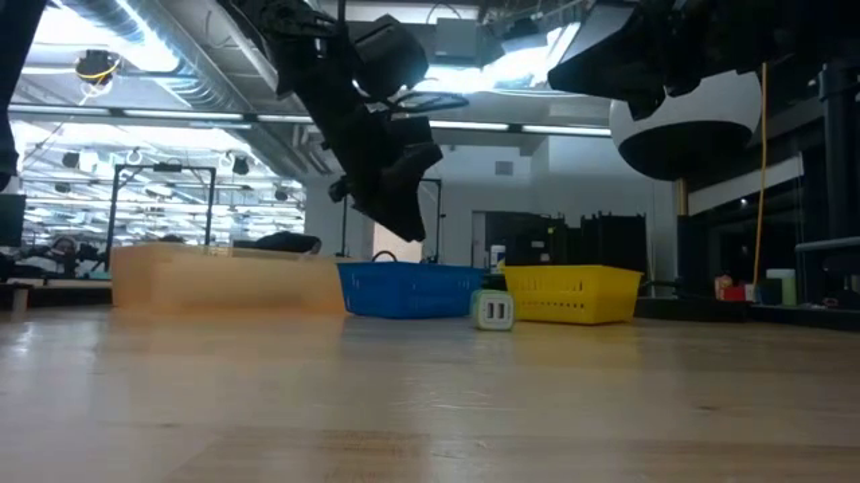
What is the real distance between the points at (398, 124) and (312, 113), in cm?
9.0
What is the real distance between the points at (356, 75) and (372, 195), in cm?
12.8
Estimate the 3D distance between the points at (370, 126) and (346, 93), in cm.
3.9
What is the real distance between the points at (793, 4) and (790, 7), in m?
0.002
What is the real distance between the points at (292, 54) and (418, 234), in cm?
22.3
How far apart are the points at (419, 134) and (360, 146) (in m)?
0.074
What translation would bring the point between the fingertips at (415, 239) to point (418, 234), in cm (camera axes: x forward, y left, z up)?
-1.7, -0.4, 0.6
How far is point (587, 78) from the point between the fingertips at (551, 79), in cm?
2.7
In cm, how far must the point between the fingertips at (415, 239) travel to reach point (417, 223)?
2.8
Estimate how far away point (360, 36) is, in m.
0.456
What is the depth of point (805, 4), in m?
0.277
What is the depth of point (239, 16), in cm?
43.1
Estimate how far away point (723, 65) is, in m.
0.301
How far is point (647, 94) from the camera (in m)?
0.326
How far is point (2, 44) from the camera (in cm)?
39.0
